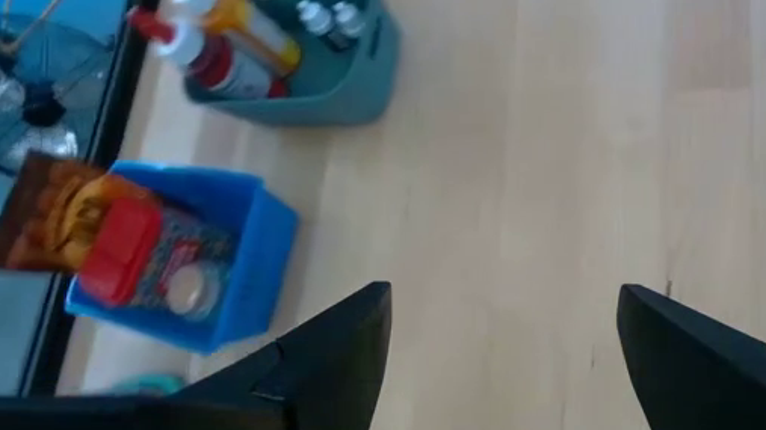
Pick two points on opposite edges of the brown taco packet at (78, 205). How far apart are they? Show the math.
Actual size ~ 7.3 cm
Opposite edges: (48, 271), (97, 167)
Size in pixels = sqrt((97 - 48)**2 + (271 - 167)**2) = 115 px
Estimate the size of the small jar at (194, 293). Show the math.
Actual size ~ 3.6 cm
Opposite edges: (188, 318), (202, 261)
Size in pixels = sqrt((202 - 188)**2 + (318 - 261)**2) = 59 px
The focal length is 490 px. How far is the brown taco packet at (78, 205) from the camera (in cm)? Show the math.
Distance = focal length * actual size / size in pixels = 490 * 7.3 / 115 = 31.1 cm
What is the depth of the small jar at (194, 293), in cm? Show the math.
Distance = focal length * actual size / size in pixels = 490 * 3.6 / 59 = 29.9 cm
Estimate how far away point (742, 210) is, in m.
0.260
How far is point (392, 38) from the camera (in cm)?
34.8
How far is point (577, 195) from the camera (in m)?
0.294
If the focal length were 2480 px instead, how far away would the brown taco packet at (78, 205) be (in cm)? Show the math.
Distance = focal length * actual size / size in pixels = 2480 * 7.3 / 115 = 157.4 cm
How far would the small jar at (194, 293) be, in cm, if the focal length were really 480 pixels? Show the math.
Distance = focal length * actual size / size in pixels = 480 * 3.6 / 59 = 29.3 cm
